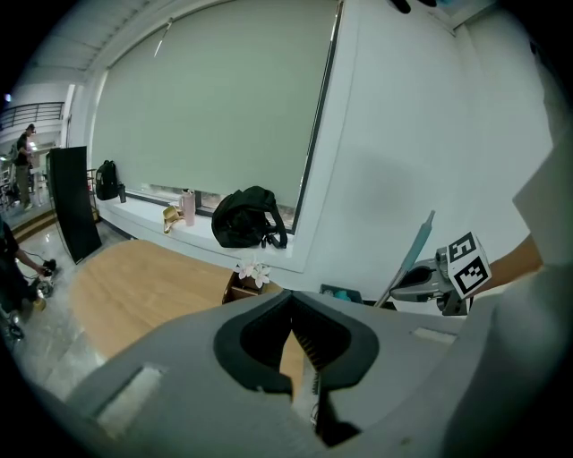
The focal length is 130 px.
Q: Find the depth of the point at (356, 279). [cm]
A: Roughly 82.6 centimetres.
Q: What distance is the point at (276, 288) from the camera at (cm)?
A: I'd say 49.1 centimetres.
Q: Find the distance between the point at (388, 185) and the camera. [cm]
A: It's 58.7 centimetres away.
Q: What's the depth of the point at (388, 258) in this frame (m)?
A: Somewhere near 0.741 metres.
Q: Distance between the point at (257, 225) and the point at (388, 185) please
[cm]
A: Around 73.8 centimetres.
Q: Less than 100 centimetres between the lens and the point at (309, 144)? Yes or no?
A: Yes.
